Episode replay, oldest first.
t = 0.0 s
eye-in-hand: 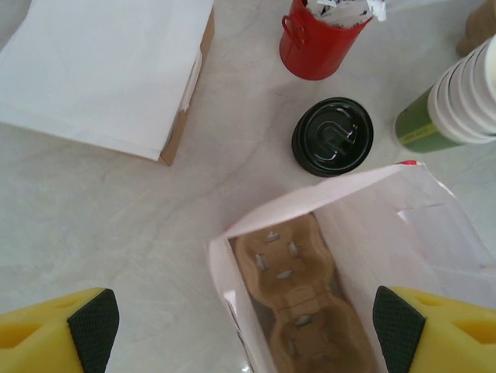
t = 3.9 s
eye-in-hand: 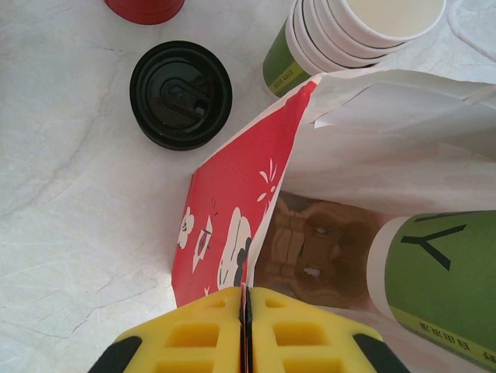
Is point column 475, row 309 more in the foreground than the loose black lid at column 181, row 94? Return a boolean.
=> true
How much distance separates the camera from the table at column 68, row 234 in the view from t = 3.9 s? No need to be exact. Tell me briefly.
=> Maybe 29 cm.
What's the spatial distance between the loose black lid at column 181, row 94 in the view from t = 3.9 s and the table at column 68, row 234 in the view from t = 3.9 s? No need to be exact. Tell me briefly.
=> Somewhere around 17 cm.
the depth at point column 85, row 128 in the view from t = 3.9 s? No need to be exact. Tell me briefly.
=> Somewhere near 30 cm.
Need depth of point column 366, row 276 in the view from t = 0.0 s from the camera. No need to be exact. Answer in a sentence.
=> The depth is 29 cm.
